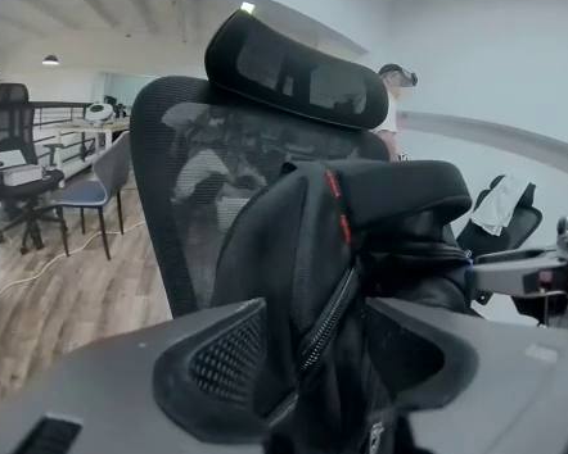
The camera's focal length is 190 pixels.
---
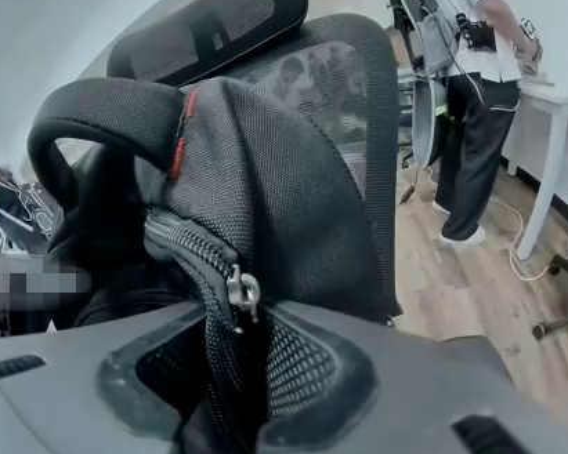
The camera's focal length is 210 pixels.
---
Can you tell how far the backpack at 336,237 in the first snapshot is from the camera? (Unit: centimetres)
12.4
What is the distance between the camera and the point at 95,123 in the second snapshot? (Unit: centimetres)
7.8
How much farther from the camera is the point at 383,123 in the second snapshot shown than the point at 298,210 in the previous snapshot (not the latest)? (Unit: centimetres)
12.8
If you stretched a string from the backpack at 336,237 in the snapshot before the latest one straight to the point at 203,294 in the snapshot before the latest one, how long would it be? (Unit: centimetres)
26.2
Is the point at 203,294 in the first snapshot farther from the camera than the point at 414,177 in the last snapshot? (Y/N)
N
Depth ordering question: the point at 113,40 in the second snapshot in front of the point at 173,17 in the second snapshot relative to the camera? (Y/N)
N
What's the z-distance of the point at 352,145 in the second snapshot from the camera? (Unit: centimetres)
26.3
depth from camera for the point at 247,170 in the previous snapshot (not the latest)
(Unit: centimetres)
29.4
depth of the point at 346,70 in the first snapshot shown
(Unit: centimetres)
30.4
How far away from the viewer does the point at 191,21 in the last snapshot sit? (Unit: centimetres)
22.0
